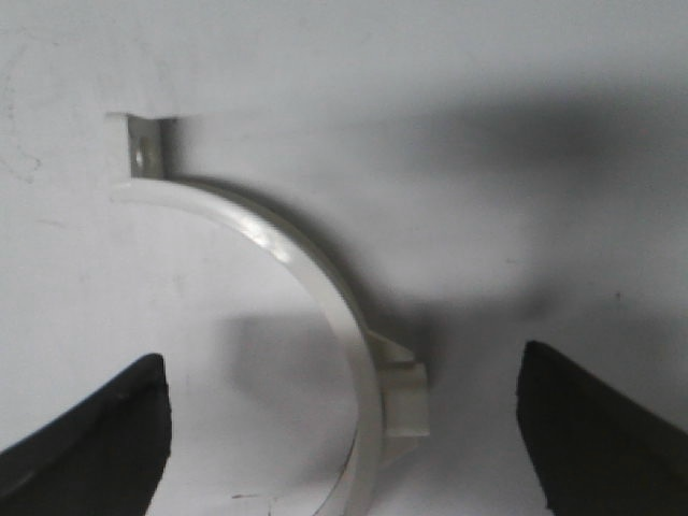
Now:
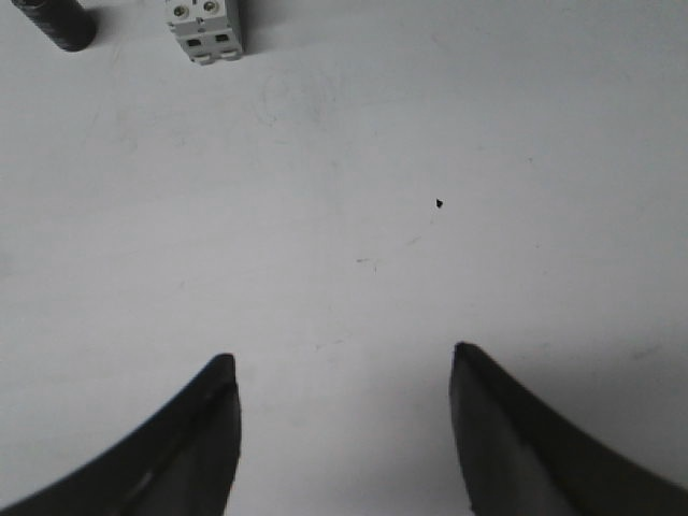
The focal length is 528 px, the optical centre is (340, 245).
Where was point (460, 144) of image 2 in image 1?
[457, 252]
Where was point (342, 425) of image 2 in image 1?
out of view
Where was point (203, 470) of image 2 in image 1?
on the gripper
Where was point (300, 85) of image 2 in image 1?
[94, 90]
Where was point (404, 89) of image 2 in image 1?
[338, 112]
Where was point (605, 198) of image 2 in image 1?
out of view
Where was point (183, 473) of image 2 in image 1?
on the gripper
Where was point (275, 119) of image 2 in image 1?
[43, 177]
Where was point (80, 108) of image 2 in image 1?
out of view
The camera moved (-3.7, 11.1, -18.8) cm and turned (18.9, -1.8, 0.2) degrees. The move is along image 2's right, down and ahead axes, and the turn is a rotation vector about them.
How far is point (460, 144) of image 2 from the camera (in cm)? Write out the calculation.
Match in image 1: (457, 252)
Lens distortion: small
Corrected for the turn = (457, 252) rotated by (-18.9, 1.8, -0.2) degrees = (483, 434)
Shift in y = 434 - 144 = 290 px
Pixels from centre = 434 - 245 = 189 px
Depth = (focal length × move down - pixels from centre × move ahead) / shift = (528 × 11.1 - 189 × (-18.8)) / 290 = (5860.8 - (-3553.2)) / 290 = 9414 / 290 = 32.5 cm
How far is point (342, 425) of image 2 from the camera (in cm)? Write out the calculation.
Match in image 1: out of view, so can't triangulate
Depth ≈ 29.2 cm
